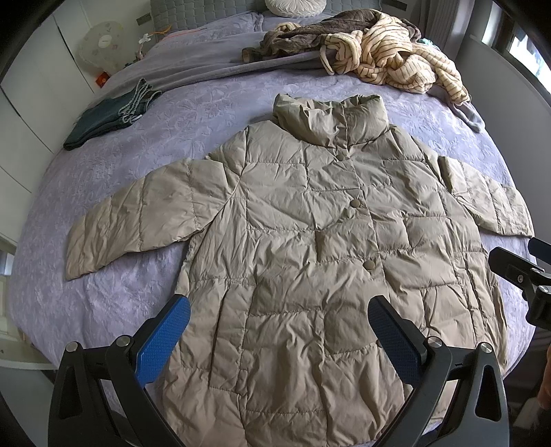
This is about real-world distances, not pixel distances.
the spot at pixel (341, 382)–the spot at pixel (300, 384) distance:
46 mm
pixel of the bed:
(114, 292)
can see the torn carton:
No
